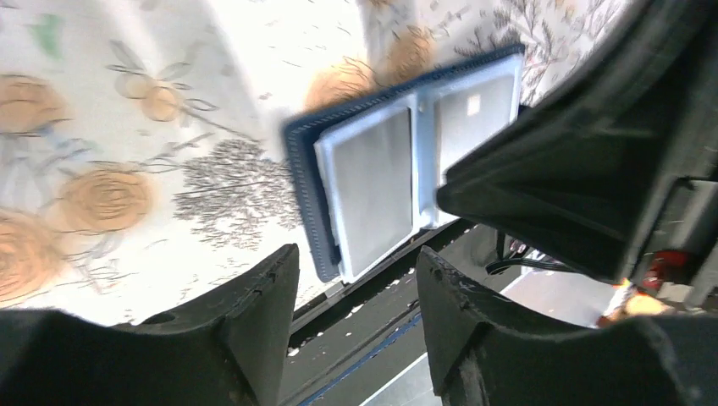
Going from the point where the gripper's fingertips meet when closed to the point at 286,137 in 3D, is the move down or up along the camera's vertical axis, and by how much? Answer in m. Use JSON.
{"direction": "up", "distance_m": 0.050}

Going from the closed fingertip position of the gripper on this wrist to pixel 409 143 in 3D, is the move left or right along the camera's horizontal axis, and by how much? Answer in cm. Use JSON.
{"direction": "right", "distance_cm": 2.9}

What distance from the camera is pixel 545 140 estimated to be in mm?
121

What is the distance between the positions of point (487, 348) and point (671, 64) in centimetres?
8.5

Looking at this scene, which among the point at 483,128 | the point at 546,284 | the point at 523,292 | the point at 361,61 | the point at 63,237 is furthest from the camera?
the point at 546,284

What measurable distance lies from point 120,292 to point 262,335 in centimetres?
10.3

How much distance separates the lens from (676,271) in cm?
12.1

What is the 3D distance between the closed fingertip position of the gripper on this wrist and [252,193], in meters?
0.058

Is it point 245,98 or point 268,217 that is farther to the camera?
point 268,217

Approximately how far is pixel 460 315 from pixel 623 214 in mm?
81

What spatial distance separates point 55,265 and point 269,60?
114 mm

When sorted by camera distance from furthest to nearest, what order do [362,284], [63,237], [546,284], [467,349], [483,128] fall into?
1. [546,284]
2. [362,284]
3. [483,128]
4. [63,237]
5. [467,349]

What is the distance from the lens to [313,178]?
0.182 metres

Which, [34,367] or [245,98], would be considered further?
[245,98]

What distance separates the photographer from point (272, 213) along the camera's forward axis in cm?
18.0

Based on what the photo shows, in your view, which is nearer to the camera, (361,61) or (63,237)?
(63,237)

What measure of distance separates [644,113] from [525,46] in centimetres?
14.9

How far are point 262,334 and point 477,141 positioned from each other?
0.571 ft

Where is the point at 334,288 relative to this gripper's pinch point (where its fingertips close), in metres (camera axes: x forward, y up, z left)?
(0.086, -0.034, 0.015)

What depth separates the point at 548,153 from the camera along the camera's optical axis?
0.125 metres

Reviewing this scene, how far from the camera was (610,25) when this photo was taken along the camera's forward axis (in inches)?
10.48

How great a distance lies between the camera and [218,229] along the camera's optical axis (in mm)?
168

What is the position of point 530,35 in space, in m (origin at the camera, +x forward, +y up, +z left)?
(0.224, 0.107, -0.105)

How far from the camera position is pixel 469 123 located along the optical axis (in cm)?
20.6

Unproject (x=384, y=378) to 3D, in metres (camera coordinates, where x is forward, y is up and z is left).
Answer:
(0.323, -0.153, -0.021)

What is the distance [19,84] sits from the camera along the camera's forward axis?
109 millimetres

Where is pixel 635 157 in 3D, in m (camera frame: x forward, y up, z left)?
(0.109, 0.015, -0.083)
